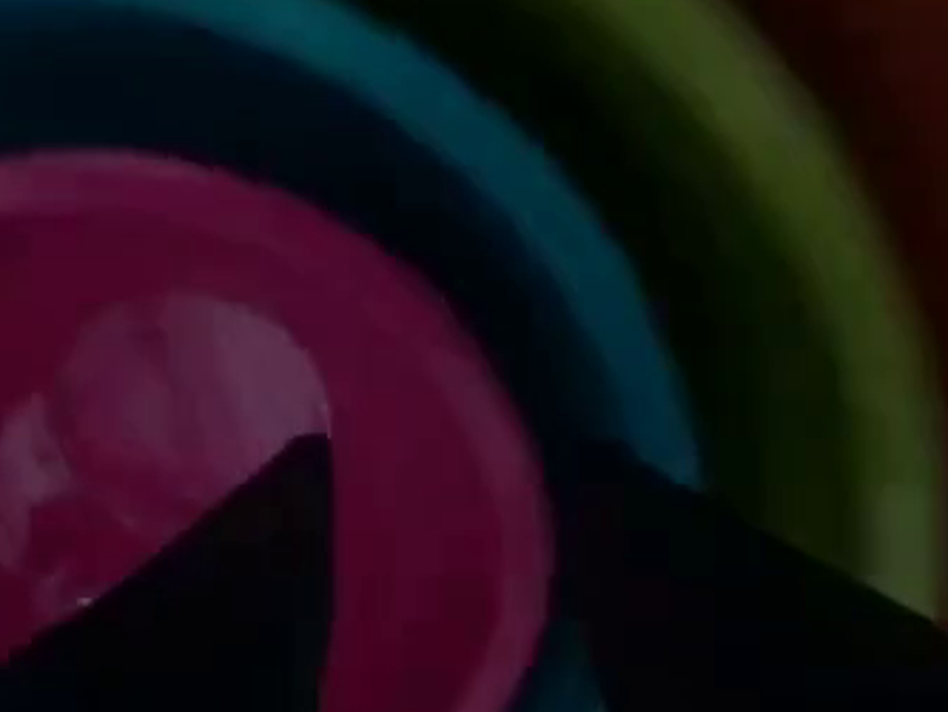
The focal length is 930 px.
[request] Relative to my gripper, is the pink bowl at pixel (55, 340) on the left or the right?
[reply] Left
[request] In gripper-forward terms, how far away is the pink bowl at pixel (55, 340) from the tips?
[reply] 0.030 m
